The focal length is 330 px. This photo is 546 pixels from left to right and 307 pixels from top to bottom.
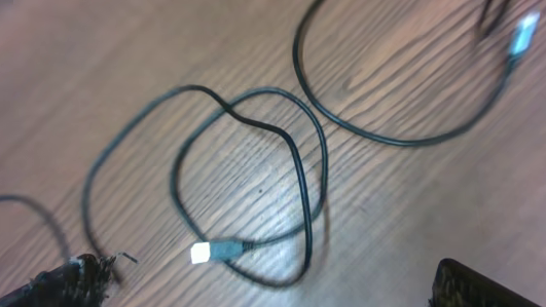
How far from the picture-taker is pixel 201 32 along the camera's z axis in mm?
329

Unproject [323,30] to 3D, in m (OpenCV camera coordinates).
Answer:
(0.046, -0.112, 0.302)

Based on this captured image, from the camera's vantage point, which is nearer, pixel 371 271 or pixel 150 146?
pixel 371 271

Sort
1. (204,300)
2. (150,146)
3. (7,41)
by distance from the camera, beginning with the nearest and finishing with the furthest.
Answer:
(204,300)
(150,146)
(7,41)

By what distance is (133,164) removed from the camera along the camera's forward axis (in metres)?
0.313

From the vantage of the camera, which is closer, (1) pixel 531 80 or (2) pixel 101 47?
(1) pixel 531 80

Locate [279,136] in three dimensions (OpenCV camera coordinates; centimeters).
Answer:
(0.5, -1.5, 28.9)

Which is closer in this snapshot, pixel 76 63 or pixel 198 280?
pixel 198 280

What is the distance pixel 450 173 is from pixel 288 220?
5.17 inches

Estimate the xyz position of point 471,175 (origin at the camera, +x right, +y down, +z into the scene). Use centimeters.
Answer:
(15.0, 1.6, 25.1)

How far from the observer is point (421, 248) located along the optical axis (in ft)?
0.812

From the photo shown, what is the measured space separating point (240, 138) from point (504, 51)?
0.748ft

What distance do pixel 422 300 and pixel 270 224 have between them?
125 millimetres

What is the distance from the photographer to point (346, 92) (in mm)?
285

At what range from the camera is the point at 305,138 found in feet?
0.931

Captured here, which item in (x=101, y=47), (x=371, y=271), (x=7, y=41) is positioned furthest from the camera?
(x=7, y=41)

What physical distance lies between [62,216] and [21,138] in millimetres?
104

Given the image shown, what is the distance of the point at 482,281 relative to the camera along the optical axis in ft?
0.249

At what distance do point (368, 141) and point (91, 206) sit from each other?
0.260 meters

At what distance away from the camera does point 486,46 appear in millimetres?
269

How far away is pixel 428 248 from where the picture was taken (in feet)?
0.809

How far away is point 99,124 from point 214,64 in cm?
13.1

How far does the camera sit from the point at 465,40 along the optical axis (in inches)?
10.77
